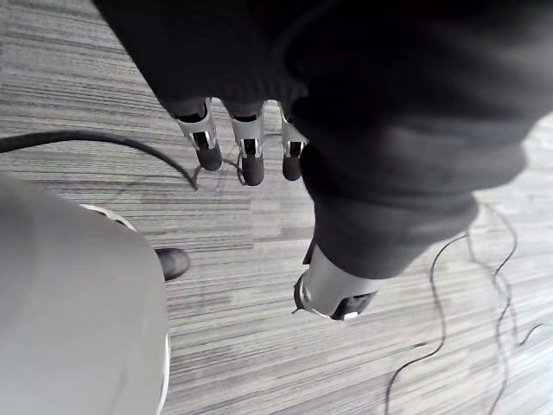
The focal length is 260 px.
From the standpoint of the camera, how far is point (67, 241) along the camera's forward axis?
0.435 ft

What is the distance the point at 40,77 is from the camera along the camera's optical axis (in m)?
0.508

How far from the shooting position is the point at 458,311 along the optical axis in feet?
3.028

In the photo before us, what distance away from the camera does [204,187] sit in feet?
2.042

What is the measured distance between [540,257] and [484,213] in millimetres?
443

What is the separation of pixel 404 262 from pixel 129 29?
12.1 cm

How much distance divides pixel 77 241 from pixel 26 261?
2.7cm

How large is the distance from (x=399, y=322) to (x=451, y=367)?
0.288 m

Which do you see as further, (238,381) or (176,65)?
(238,381)

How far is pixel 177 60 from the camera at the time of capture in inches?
2.98

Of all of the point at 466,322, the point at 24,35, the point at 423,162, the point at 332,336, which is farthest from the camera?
the point at 466,322

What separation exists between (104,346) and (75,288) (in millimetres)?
32

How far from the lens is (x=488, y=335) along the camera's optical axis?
3.217 ft

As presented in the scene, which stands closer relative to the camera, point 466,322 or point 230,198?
point 230,198

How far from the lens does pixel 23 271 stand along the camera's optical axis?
0.358 ft

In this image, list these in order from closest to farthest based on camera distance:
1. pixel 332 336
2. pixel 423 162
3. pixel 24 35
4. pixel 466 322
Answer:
1. pixel 423 162
2. pixel 24 35
3. pixel 332 336
4. pixel 466 322

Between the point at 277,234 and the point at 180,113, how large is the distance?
22.91 inches

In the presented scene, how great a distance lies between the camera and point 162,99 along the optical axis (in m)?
0.097

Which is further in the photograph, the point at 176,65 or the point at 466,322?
the point at 466,322

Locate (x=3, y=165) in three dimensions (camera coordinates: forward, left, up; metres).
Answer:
(0.471, 0.513, 0.093)

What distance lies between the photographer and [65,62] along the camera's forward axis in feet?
1.733

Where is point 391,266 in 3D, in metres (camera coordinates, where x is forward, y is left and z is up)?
(0.104, -0.043, -0.020)

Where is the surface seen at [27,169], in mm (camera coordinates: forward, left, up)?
(487, 481, 88)
